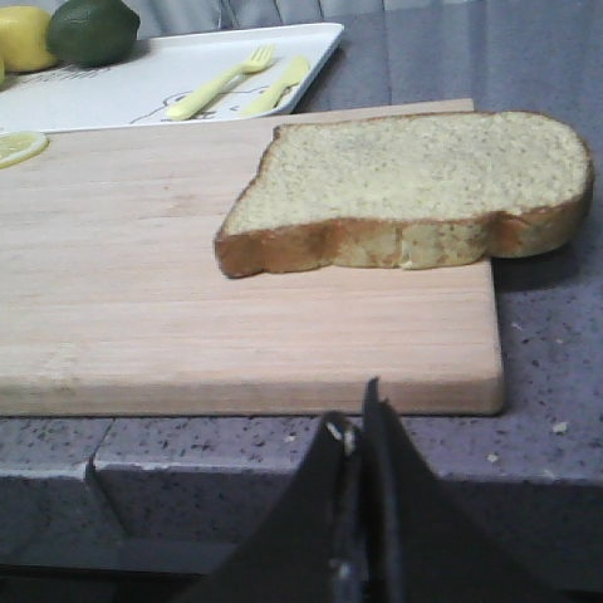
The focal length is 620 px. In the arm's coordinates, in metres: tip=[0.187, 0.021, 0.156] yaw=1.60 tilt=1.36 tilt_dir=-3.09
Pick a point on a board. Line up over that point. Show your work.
Board: pixel (138, 289)
Spot straight below the gripper: below the image
Offset right in the image ≈ -0.089 m
Offset up in the image ≈ 0.122 m
Image right, in the arm's axes = (cos(yaw), sin(yaw)) = (cos(1.60), sin(1.60)) = (-0.029, 1.000)
Image up, in the arm's axes = (-sin(yaw), cos(yaw)) = (-1.000, -0.029)
Move = offset right * image right + offset up * image up = -0.089 * (-0.029, 1.000) + 0.122 * (-1.000, -0.029) = (-0.119, -0.093) m
New position = tip + move = (0.187, 0.021) + (-0.119, -0.093) = (0.068, -0.072) m
Distance to move = sqrt((-0.119)^2 + (-0.093)^2) = 0.151 m
Lined up to begin with (within 0.02 m)? 0.151 >= 0.02, so no
